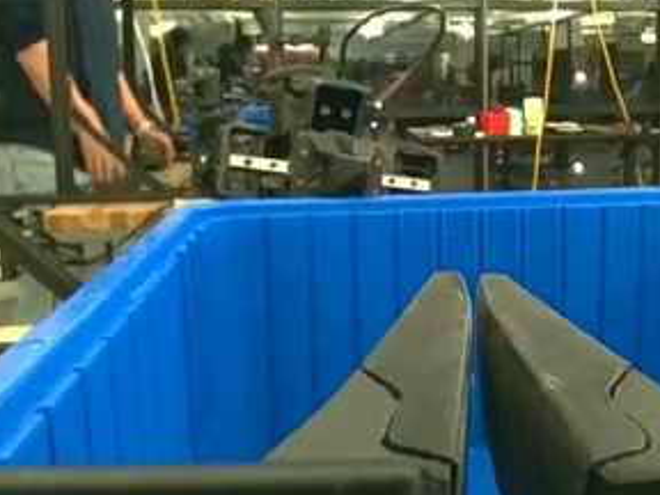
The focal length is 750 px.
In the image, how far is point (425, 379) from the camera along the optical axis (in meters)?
0.073

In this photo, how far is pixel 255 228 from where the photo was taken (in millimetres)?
559

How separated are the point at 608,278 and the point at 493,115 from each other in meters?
3.799

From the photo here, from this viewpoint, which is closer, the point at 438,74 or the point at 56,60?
the point at 56,60

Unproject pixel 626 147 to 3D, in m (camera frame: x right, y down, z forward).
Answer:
(1.885, -0.629, 4.539)

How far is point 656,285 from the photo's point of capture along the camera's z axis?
1.862 feet

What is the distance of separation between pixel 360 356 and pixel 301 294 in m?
0.065

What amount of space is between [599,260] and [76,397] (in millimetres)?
417

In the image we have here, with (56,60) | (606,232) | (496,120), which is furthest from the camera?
(496,120)

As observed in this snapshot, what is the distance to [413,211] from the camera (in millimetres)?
559

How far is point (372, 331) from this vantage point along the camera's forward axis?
1.876ft

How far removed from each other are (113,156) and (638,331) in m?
1.709

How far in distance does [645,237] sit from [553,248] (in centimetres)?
7.4

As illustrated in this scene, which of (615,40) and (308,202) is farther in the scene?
(615,40)

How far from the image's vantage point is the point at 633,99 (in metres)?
4.843

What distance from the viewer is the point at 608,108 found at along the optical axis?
4861 millimetres

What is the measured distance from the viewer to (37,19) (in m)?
1.970

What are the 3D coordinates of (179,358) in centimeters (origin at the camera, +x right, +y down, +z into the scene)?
(-8.6, 6.4, 45.9)

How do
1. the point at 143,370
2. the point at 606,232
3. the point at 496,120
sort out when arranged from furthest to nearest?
the point at 496,120
the point at 606,232
the point at 143,370

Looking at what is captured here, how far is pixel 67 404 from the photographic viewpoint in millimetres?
263

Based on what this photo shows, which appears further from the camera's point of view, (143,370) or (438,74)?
(438,74)

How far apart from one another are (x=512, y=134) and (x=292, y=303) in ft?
12.603

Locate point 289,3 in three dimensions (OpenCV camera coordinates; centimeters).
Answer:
(-26.1, -161.5, 488.3)
